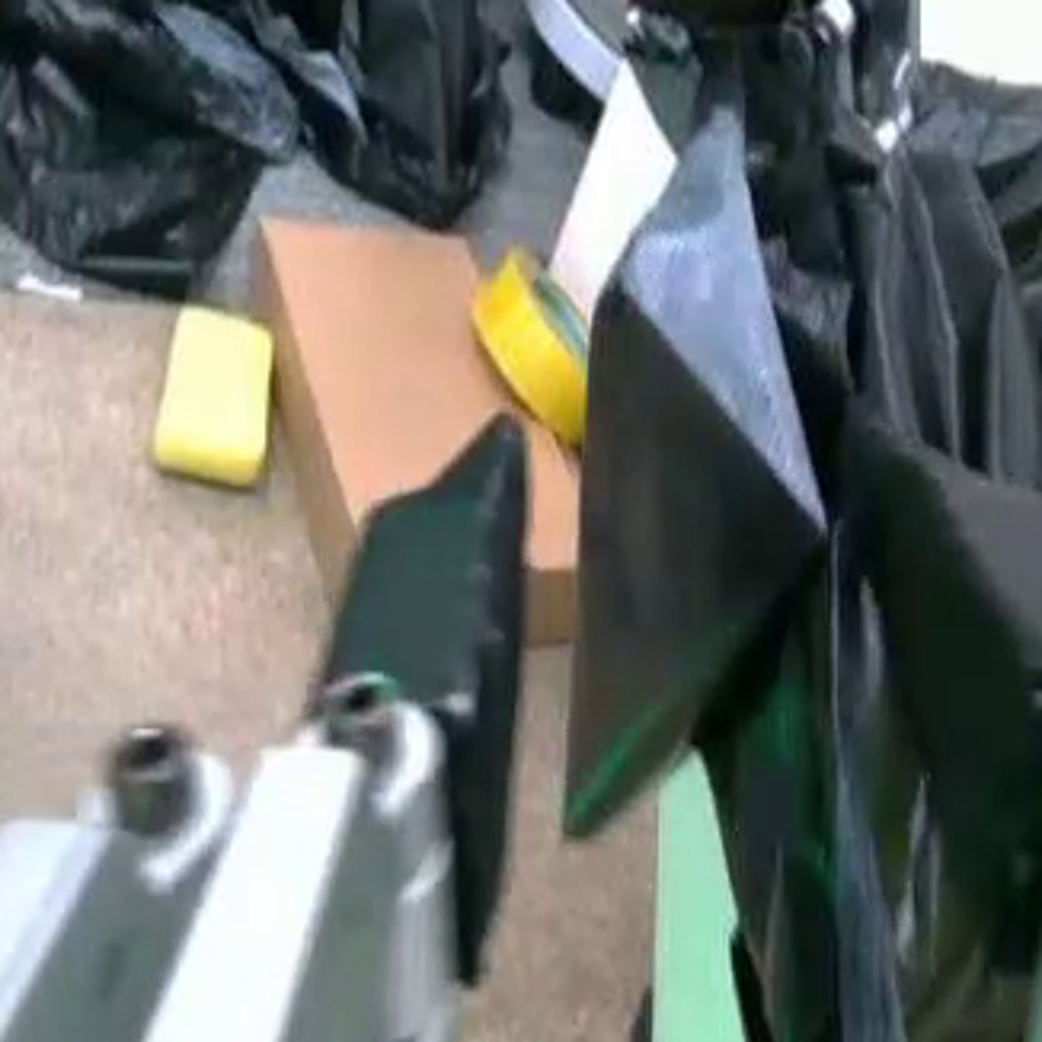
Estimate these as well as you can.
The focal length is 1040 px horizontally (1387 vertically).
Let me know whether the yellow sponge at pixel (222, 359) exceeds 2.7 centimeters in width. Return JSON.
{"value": true}

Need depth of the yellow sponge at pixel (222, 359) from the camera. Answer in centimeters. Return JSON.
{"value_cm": 70.0}

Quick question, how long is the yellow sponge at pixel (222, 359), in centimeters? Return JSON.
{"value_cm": 10.6}

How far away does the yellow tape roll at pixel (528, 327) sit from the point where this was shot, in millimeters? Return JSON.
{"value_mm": 760}

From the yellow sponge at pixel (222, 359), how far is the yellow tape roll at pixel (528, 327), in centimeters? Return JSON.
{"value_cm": 21.5}

